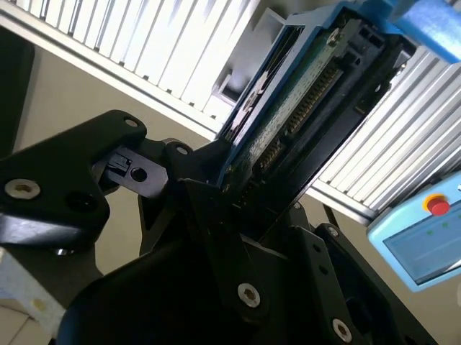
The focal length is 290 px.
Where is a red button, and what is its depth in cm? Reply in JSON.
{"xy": [437, 206], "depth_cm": 46.3}
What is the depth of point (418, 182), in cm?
50.7
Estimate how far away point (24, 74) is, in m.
1.257
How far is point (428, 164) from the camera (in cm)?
49.1
